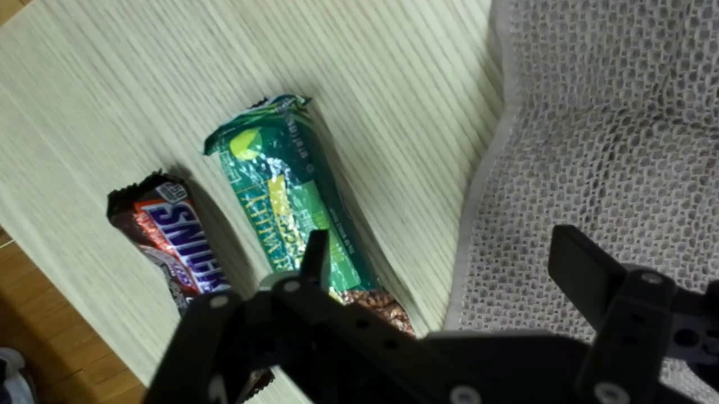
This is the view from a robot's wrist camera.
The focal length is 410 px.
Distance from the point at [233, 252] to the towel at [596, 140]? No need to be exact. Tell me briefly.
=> About 18cm.
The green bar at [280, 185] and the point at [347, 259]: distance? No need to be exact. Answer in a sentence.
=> I get 4cm.
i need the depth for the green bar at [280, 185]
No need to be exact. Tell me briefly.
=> Approximately 17cm.
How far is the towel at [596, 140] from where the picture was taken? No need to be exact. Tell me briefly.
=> 18cm.
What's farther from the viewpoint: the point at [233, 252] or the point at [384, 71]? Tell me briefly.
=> Probably the point at [233, 252].
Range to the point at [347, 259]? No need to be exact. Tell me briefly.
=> Maybe 18cm.
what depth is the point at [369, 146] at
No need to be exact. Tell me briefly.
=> Depth: 19cm.
